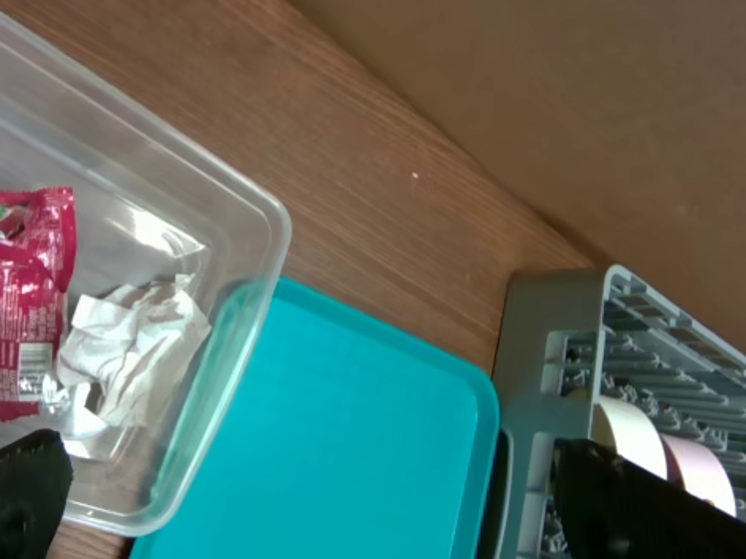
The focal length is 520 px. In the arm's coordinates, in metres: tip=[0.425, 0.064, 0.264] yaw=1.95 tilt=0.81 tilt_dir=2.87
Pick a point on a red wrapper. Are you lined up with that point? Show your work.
Red wrapper: pixel (5, 324)
Spot straight below the gripper: (88, 386)
Error right in the image ≈ -0.045 m
Error up in the image ≈ 0.035 m
Image right, in the arm's axes = (cos(yaw), sin(yaw)) = (cos(1.95), sin(1.95)) = (-0.370, 0.929)
Image up, in the arm's axes = (-sin(yaw), cos(yaw)) = (-0.929, -0.370)
Move = error right × image right + error up × image up = -0.045 × (-0.370, 0.929) + 0.035 × (-0.929, -0.370) = (-0.016, -0.055) m
New position = tip + move = (0.425, 0.064) + (-0.016, -0.055) = (0.409, 0.009) m
Distance to move = √((-0.016)² + (-0.055)²) = 0.057 m
Lined up (within 0.02 m)? 0.057 ≥ 0.02, so no
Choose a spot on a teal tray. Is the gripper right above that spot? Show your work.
Teal tray: pixel (346, 469)
Spot straight below the gripper: (88, 386)
Error right in the image ≈ 0.203 m
Error up in the image ≈ -0.070 m
Image right, in the arm's axes = (cos(yaw), sin(yaw)) = (cos(1.95), sin(1.95)) = (-0.370, 0.929)
Image up, in the arm's axes = (-sin(yaw), cos(yaw)) = (-0.929, -0.370)
Move = error right × image right + error up × image up = 0.203 × (-0.370, 0.929) + (-0.070) × (-0.929, -0.370) = (-0.010, 0.214) m
New position = tip + move = (0.425, 0.064) + (-0.010, 0.214) = (0.415, 0.278) m
Distance to move = √((-0.010)² + 0.214²) = 0.214 m
Lined up (within 0.02 m)? 0.214 ≥ 0.02, so no
